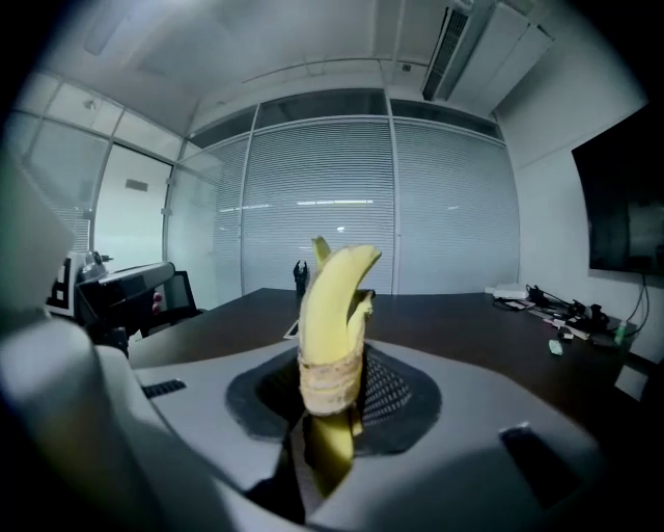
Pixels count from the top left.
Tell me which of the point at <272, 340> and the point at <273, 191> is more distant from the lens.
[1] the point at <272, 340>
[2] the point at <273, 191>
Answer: [2] the point at <273, 191>
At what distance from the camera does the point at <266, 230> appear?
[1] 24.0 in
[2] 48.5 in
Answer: [2] 48.5 in
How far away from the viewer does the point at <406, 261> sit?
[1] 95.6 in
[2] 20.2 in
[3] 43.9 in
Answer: [3] 43.9 in
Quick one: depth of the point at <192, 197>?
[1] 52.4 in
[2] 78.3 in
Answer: [1] 52.4 in
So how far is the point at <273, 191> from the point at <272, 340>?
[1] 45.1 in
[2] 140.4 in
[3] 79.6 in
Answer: [1] 45.1 in
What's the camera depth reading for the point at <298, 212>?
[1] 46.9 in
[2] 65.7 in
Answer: [1] 46.9 in
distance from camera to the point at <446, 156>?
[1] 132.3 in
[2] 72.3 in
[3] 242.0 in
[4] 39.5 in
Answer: [4] 39.5 in
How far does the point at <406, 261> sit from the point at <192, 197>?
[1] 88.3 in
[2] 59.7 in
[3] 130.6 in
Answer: [1] 88.3 in
